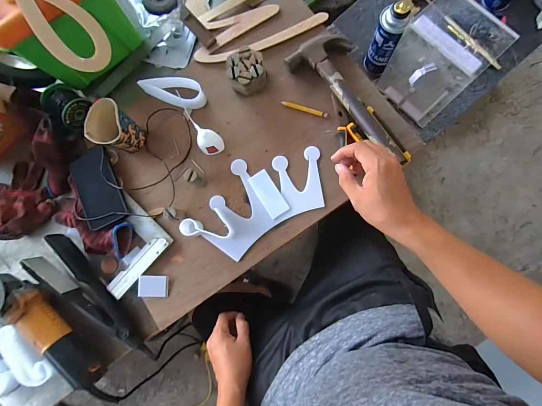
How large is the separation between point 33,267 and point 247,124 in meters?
0.484

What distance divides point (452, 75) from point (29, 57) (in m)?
0.764

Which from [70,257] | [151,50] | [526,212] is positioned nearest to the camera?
[70,257]

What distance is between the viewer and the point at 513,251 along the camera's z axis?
121.0cm

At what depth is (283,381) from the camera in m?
0.455

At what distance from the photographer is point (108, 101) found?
53.2cm

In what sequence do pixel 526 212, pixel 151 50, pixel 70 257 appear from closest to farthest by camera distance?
1. pixel 70 257
2. pixel 151 50
3. pixel 526 212

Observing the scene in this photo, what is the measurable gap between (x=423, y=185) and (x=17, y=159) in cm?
137.3

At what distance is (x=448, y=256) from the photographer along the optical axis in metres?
0.361

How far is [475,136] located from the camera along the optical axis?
1276mm

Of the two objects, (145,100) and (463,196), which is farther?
(463,196)

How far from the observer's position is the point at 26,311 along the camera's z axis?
52.7cm

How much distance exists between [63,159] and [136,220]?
0.216m

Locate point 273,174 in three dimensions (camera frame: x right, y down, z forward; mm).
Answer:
(5, -55, 564)

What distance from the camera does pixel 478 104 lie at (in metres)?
1.300

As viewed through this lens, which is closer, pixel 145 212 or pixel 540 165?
pixel 145 212

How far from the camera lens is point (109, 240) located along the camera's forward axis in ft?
1.837

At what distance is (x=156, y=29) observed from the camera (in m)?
0.631

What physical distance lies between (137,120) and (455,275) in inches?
25.49

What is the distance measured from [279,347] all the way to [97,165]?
1.585 ft

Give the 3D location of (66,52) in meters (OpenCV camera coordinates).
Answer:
(-0.325, -0.239, 0.468)

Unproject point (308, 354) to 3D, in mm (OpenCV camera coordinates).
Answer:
(58, 234, 454)

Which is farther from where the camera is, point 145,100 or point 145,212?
point 145,100
